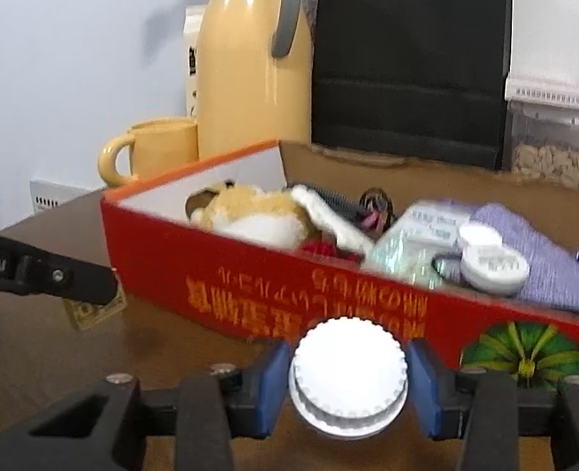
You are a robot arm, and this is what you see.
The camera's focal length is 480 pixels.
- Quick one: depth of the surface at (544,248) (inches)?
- It's roughly 12.3 in from the lens.
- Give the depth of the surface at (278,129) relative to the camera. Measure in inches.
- Close to 20.8 in.
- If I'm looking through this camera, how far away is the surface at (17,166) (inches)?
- Around 51.1 in.
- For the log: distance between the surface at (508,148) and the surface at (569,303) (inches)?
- About 13.8 in, straight-line.
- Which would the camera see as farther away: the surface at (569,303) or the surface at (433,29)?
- The surface at (433,29) is further.
